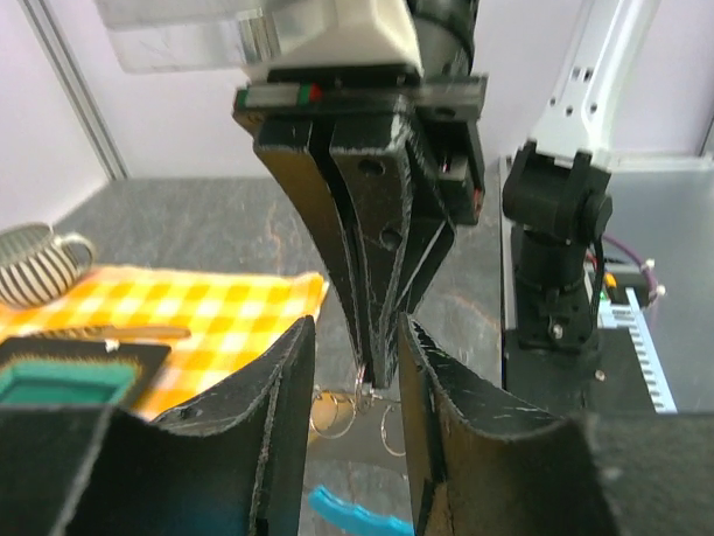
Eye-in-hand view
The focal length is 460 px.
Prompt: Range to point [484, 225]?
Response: Roughly 23.3 inches.

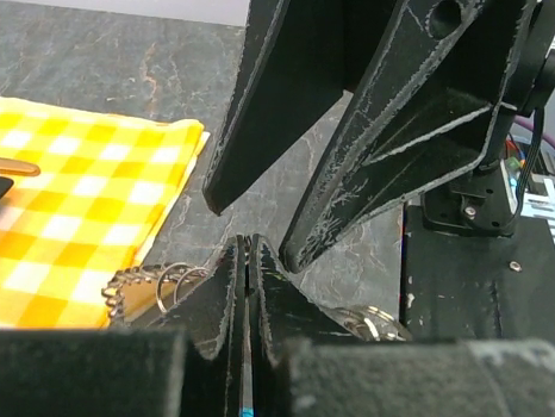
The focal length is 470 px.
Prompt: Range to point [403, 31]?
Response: Roughly 4.7 inches.

